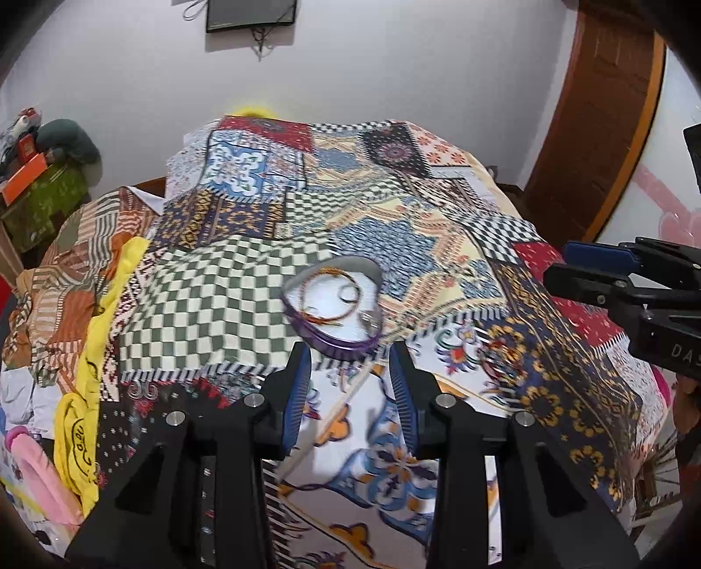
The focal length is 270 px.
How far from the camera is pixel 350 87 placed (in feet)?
3.59

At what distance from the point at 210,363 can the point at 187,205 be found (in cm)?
31.1

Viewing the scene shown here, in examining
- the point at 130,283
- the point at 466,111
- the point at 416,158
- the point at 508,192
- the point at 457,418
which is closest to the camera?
the point at 457,418

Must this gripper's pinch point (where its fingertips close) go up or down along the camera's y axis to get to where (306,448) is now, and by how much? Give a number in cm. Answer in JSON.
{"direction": "down", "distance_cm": 8.7}

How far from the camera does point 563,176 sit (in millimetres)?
1369

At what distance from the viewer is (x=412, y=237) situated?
1.079ft

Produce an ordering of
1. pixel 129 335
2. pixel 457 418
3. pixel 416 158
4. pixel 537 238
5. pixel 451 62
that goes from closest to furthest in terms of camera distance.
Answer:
pixel 457 418
pixel 129 335
pixel 537 238
pixel 416 158
pixel 451 62

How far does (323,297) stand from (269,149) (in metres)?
0.40

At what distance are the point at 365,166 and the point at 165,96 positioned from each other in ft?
3.69

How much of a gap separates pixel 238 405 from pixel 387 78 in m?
1.51

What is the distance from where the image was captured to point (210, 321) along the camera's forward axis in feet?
0.75

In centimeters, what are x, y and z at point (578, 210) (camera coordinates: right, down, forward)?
(152.3, -48.0, 127.9)

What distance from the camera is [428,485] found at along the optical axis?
0.415 ft

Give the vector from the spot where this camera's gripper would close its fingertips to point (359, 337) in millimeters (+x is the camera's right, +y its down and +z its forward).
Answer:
(7, 10, 87)

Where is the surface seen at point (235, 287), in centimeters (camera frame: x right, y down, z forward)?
(-12.1, 0.6, 26.3)

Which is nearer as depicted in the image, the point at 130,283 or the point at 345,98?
the point at 130,283

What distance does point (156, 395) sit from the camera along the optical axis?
0.19 m

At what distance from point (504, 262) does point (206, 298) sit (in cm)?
34.8

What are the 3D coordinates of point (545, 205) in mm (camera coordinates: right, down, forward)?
(1466, -577, 1593)

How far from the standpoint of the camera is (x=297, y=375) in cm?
9.4

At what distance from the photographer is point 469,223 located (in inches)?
13.46

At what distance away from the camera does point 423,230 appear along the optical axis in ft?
1.12

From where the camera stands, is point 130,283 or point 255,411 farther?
point 130,283

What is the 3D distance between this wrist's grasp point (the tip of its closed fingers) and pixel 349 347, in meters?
0.09

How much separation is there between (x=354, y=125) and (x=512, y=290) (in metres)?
0.66

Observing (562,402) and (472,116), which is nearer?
(562,402)

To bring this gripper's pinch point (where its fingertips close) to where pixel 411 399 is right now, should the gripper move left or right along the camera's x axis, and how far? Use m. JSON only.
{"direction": "right", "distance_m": 0.020}
